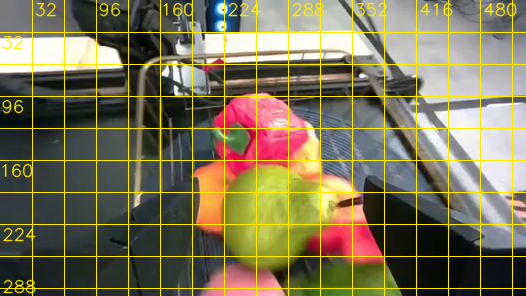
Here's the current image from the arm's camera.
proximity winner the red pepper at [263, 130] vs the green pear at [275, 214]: green pear
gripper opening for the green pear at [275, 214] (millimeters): 63
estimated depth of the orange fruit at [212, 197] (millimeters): 221
